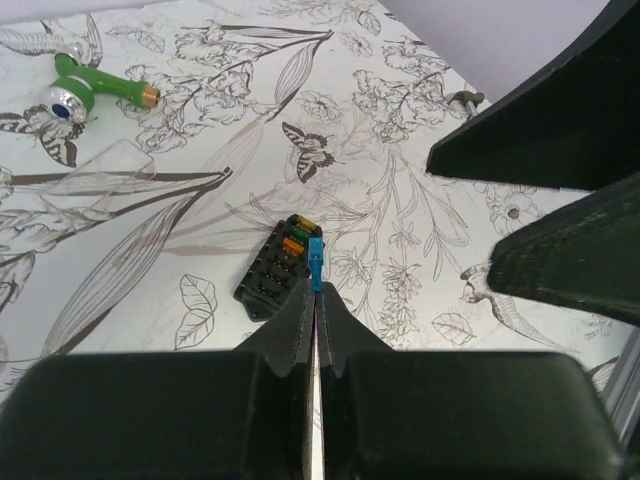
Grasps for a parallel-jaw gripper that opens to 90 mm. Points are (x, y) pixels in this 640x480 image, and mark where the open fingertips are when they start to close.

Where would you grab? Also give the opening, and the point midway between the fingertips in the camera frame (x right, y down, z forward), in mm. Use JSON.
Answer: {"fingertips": [[37, 100], [109, 119]], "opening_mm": 66, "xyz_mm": [-243, -130, 382]}

